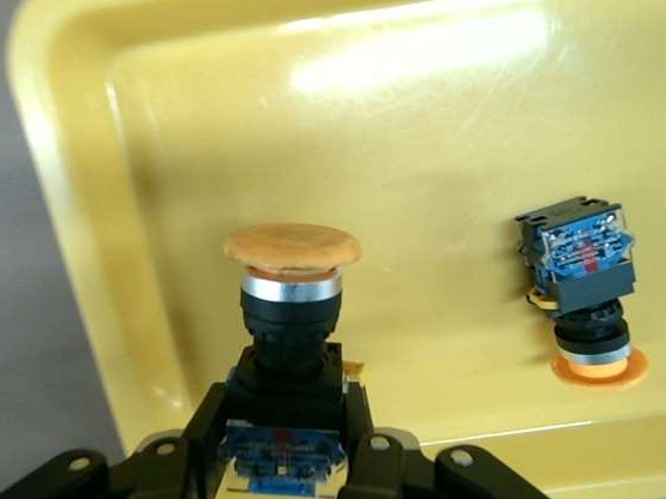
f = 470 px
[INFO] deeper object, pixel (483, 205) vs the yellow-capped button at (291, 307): pixel (483, 205)
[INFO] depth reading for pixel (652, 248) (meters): 0.223
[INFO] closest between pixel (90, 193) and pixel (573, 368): pixel (90, 193)
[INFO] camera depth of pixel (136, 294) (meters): 0.208
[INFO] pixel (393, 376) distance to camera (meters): 0.238
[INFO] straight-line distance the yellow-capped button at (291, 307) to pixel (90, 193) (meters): 0.114
